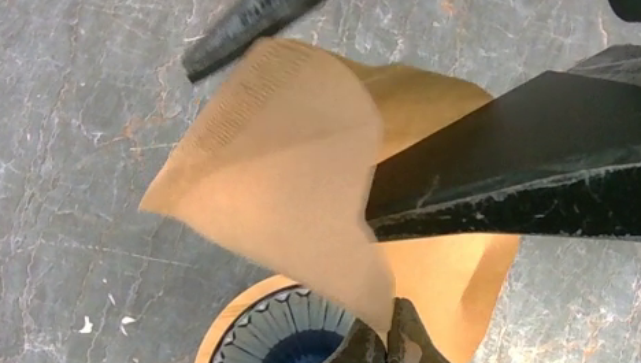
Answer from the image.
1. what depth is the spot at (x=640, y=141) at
Roughly 2.9 in
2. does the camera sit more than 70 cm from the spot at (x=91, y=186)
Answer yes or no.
No
